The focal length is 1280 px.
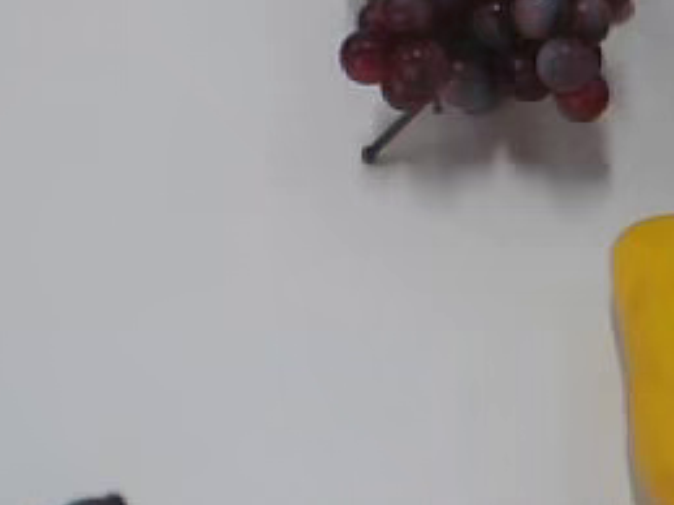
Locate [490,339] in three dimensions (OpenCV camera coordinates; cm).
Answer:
(5.0, 2.9, 41.5)

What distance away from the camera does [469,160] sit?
1.526ft

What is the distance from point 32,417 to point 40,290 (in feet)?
0.165

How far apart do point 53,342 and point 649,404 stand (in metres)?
0.195

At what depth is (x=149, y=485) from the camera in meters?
0.391

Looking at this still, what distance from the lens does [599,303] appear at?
0.421 meters

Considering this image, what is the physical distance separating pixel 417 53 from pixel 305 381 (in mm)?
113

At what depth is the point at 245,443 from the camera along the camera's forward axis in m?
0.397

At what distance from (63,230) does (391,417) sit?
139mm

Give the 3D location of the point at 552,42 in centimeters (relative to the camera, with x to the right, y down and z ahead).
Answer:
(7.0, -6.8, 40.9)

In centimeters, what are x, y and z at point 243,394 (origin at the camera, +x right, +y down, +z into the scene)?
(-2.9, 4.5, 40.8)

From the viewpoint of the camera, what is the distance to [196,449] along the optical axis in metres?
0.398

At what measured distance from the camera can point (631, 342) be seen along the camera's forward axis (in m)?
0.367

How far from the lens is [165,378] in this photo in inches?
16.29

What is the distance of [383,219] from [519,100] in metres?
0.077

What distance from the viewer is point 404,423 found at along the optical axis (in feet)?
1.305

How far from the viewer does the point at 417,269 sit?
435 millimetres
